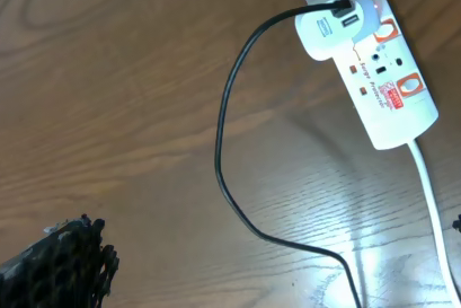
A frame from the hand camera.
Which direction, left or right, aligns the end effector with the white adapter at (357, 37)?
right
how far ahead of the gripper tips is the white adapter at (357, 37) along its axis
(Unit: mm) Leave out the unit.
231
